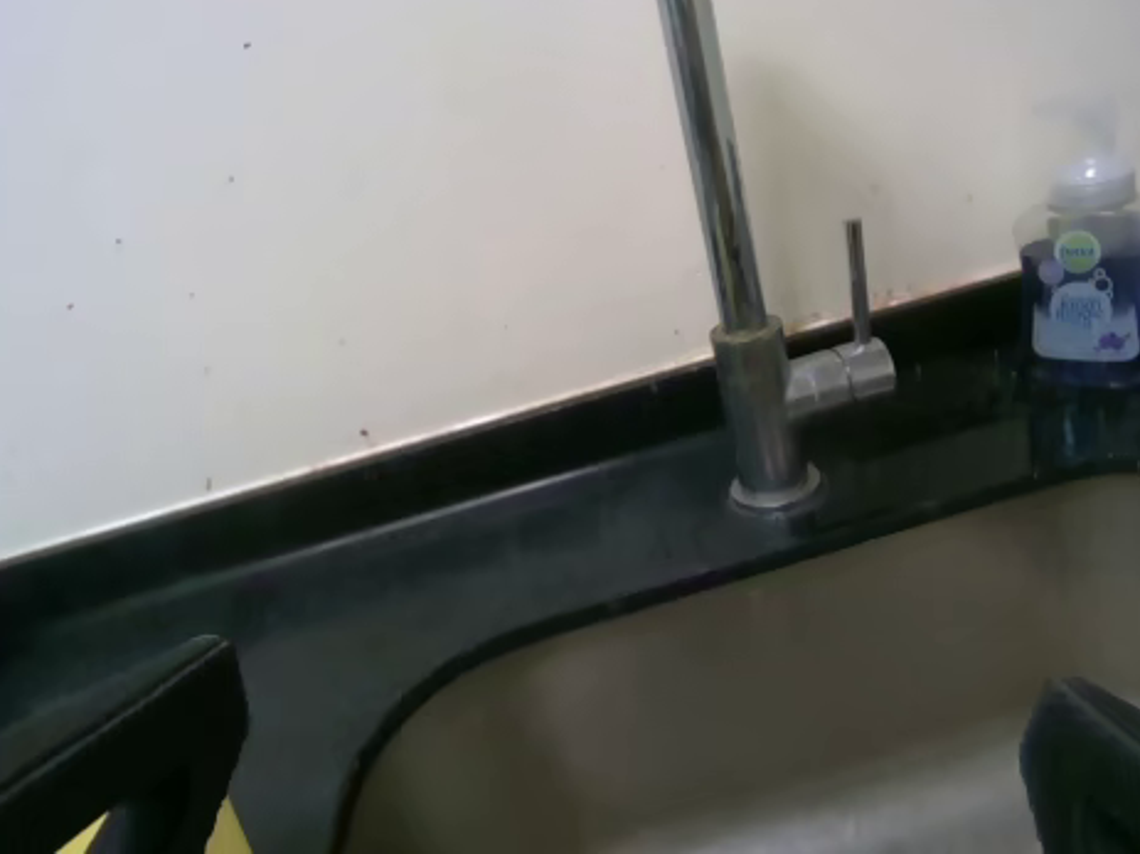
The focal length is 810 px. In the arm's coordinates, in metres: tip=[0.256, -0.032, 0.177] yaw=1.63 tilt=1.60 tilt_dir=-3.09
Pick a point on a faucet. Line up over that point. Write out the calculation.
Faucet: pixel (776, 390)
Spot straight below the gripper: below the picture
Error right in the picture ≈ 0.038 m
Error up in the picture ≈ 0.313 m
Picture right, in the arm's axes = (cos(yaw), sin(yaw)) = (cos(1.63), sin(1.63)) = (-0.059, 0.998)
Picture up, in the arm's axes = (-sin(yaw), cos(yaw)) = (-0.998, -0.059)
Move = error right * picture right + error up * picture up = 0.038 * (-0.059, 0.998) + 0.313 * (-0.998, -0.059) = (-0.315, 0.019) m
New position = tip + move = (0.256, -0.032) + (-0.315, 0.019) = (-0.059, -0.013) m
Length of the move = sqrt((-0.315)^2 + 0.019^2) = 0.316 m
Lined up before moving (within 0.02 m)? 0.316 >= 0.02, so no
